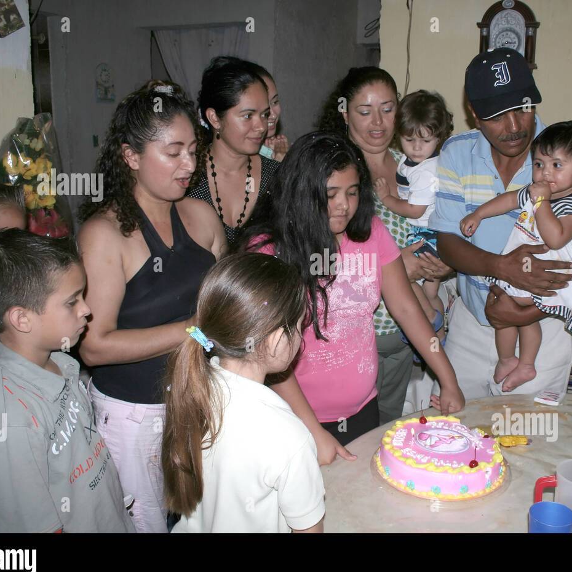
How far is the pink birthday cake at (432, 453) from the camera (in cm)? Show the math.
Edges: (374, 460), (506, 460)
True size ≈ 35.2 cm
Apparent size = 506 − 374 = 132 px
Focal length ≈ 590 px
Distance = focal length × true size / apparent size = 590 × 35.2 / 132 = 157.3 cm
